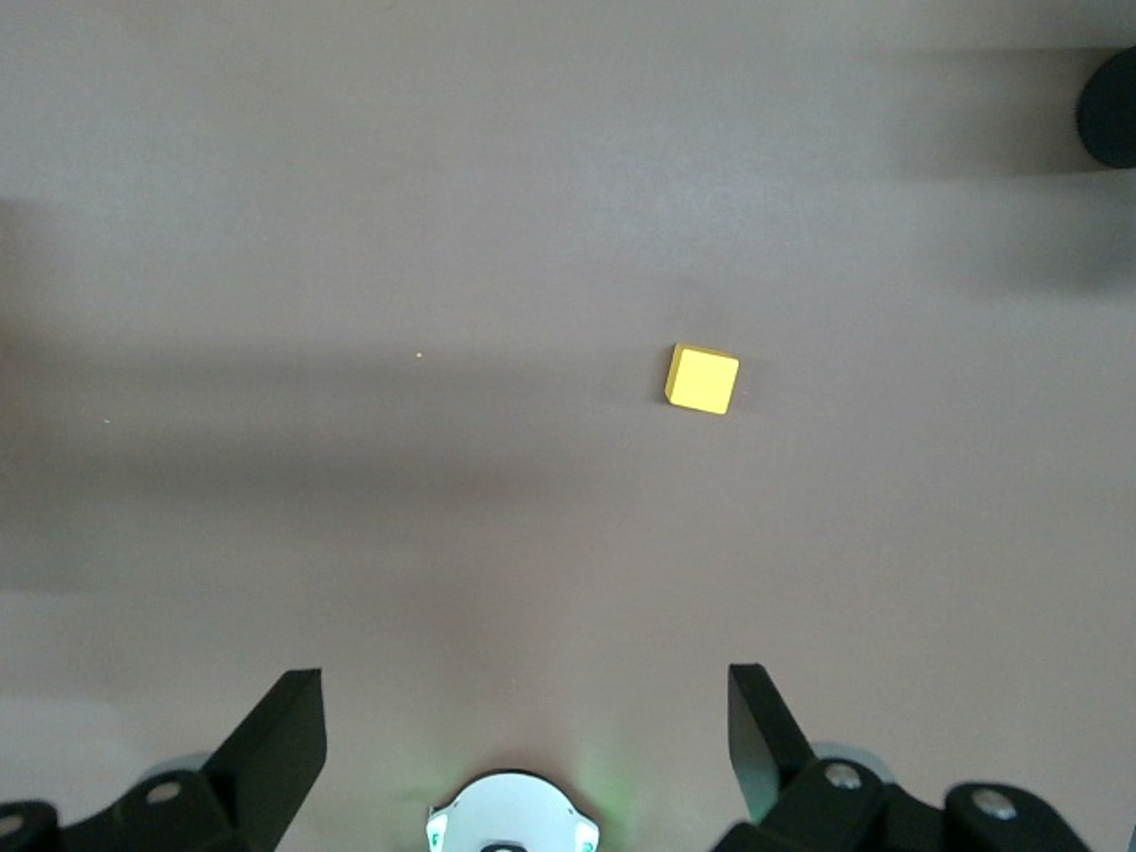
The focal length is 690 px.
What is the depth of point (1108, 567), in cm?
67.2
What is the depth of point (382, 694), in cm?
72.7
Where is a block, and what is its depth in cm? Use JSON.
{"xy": [700, 380], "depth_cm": 59.1}
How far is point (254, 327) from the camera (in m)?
0.639
